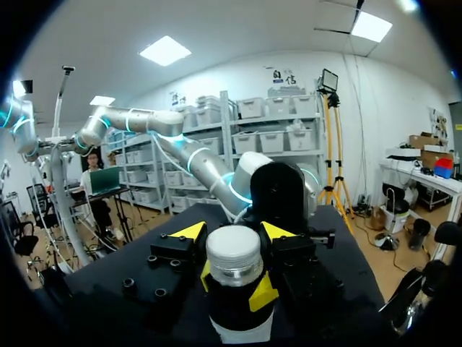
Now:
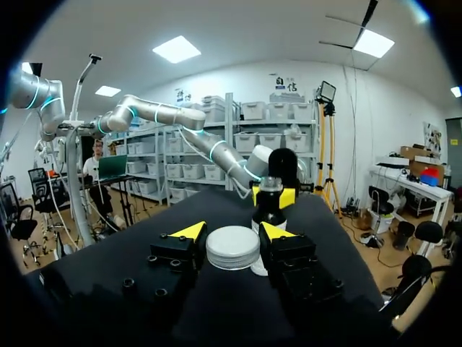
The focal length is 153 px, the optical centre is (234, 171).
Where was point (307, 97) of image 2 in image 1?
[307, 89]
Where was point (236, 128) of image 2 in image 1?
[234, 128]
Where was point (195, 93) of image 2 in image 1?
[190, 95]
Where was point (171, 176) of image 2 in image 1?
[171, 184]
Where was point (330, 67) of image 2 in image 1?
[329, 55]
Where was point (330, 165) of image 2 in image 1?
[339, 161]
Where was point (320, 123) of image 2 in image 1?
[325, 116]
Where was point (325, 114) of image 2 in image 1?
[329, 106]
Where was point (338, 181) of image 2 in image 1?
[349, 179]
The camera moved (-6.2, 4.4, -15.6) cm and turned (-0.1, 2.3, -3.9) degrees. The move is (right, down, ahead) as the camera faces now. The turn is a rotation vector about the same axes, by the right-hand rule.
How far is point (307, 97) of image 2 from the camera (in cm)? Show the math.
Same point in image 1: (307, 89)
Lens distortion: too large to triangulate
Depth ≈ 202.1 cm
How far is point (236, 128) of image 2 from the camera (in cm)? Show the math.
Same point in image 1: (234, 128)
Lens distortion: small
With the camera's turn undone = (234, 128) rotated by (0.1, -2.3, 3.9) degrees = (231, 128)
Disparity in x = 231 − 236 = -5 px, too small to triangulate
Depth ≈ 205.9 cm
